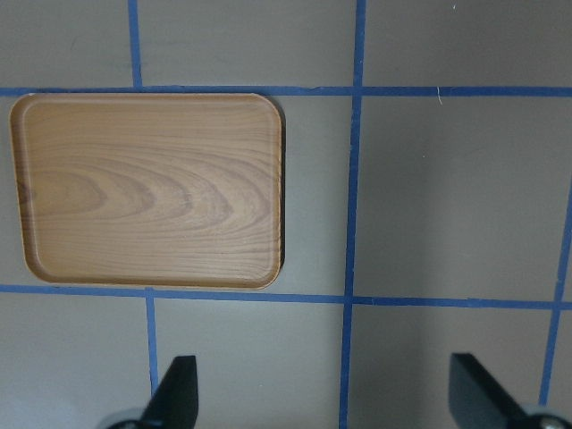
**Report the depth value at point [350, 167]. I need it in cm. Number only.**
46.3

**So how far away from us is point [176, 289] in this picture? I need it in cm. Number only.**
50.3

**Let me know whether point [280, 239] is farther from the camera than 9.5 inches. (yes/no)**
Yes

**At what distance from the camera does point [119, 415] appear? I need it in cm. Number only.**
54.5

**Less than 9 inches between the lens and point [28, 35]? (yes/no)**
No

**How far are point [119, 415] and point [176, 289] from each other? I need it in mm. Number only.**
200

